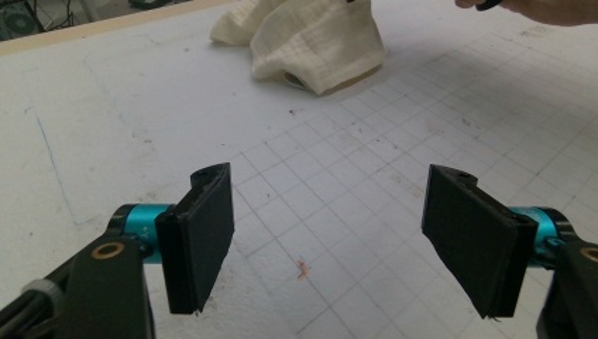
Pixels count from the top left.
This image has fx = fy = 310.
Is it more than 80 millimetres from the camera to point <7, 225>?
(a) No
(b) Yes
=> b
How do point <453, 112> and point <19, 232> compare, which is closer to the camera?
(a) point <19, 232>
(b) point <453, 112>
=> a
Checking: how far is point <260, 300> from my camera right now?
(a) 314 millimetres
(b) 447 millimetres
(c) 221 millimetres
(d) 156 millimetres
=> d
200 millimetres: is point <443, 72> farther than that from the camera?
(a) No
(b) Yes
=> b
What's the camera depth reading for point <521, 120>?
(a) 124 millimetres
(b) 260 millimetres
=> b
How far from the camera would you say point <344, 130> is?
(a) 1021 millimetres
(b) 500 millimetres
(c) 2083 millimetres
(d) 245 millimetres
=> d
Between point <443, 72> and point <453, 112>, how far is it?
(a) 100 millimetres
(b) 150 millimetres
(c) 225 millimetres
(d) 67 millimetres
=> d
